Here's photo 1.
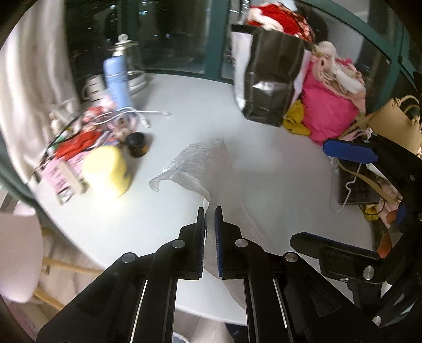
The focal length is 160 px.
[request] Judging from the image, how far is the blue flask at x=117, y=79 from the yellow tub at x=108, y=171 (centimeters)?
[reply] 28.0 centimetres.
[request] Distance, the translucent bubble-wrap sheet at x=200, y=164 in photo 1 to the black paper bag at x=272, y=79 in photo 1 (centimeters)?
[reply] 41.3 centimetres.
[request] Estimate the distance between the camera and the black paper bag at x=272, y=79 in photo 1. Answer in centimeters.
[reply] 39.2 centimetres.
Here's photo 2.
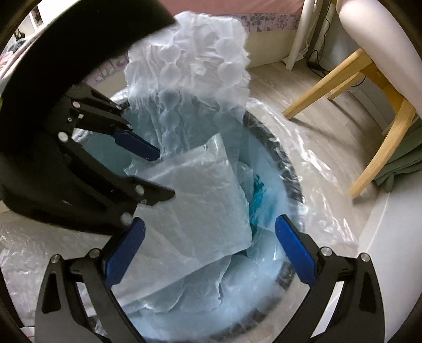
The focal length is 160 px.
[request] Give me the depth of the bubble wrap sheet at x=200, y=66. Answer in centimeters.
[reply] 11.8 centimetres.
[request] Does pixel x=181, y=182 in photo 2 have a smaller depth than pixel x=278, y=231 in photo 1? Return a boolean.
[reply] True
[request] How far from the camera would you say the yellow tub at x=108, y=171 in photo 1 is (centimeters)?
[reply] 23.0 centimetres.
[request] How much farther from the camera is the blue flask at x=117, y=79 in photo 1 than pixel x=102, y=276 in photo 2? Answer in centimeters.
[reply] 28.5 centimetres.
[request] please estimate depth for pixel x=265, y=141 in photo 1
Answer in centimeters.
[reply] 43.7 centimetres.
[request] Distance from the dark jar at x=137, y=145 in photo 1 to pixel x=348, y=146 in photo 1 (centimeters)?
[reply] 36.6 centimetres.
